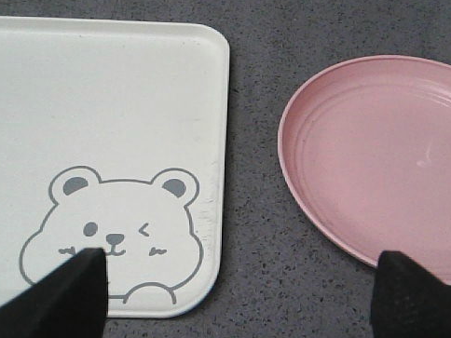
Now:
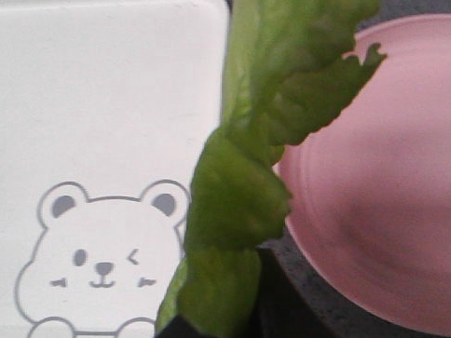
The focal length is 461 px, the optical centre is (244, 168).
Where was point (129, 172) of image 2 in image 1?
[141, 161]
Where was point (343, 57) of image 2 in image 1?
moved
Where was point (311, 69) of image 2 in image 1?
moved
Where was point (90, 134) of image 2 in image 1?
[105, 129]
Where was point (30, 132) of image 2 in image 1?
[45, 125]
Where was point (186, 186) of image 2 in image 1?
[195, 174]
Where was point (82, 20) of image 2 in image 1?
[101, 45]
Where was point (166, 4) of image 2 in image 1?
[176, 39]
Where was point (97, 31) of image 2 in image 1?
[114, 53]
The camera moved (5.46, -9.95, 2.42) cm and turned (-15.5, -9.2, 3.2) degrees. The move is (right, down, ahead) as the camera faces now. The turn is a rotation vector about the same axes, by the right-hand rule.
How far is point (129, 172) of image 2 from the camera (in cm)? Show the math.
Match in image 1: (141, 161)
Lens distortion: small
With the camera's turn undone = (141, 161) rotated by (15.5, 9.2, -3.2) degrees = (211, 38)
Disparity in y = 38 − 172 = -134 px
Pixels from centre = 38 − 168 = -130 px
Depth = (focal length × move down − pixels from centre × move ahead) ÷ disparity = (461 × (-9.95) − (-130) × 2.42) ÷ (-134) = (-4586.95 − (-314.6)) ÷ (-134) = -4272.35 ÷ (-134) = 31.9 cm
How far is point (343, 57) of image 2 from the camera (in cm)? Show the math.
Match in image 1: it moved, so can't triangulate
Estimated depth ≈ 9.0 cm
